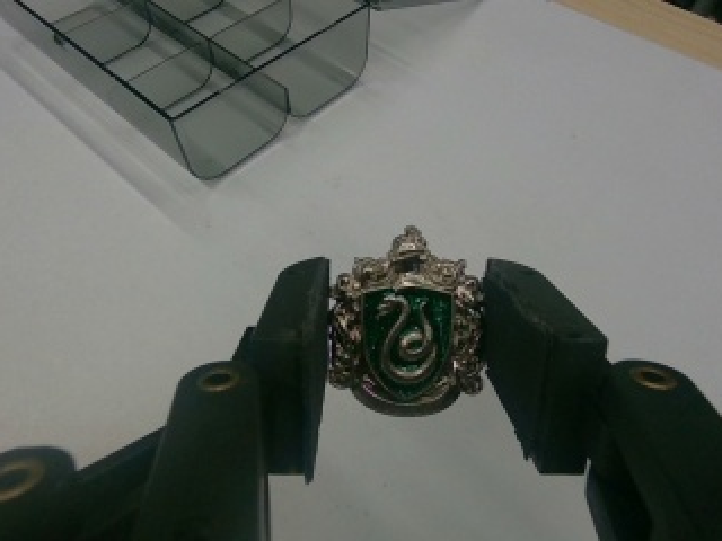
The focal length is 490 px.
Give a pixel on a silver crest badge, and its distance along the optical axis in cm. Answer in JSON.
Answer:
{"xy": [407, 330], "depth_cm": 8.6}

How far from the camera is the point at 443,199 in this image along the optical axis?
233 millimetres

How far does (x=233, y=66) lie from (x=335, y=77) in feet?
0.179

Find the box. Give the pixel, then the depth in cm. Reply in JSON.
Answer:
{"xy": [204, 57], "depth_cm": 27.1}

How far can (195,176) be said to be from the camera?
0.758 feet

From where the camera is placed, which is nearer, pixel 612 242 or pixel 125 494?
pixel 125 494

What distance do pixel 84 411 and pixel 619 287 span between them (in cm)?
21.7

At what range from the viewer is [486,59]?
11.47 inches

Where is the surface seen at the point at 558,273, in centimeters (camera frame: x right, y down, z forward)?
(8.6, 0.1, 21.1)

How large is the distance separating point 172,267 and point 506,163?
16.7cm

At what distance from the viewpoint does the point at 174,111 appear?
0.262m

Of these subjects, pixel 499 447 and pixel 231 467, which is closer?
pixel 231 467

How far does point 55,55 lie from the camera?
0.291m

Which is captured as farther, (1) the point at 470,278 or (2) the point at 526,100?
(2) the point at 526,100

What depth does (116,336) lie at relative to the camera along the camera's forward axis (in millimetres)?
194

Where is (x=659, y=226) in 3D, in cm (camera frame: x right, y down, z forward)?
(13.9, -2.0, 22.6)

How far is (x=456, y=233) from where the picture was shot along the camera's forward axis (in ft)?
0.731

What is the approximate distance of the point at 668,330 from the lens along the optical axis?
19.8 centimetres

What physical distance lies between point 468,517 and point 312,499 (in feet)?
0.169
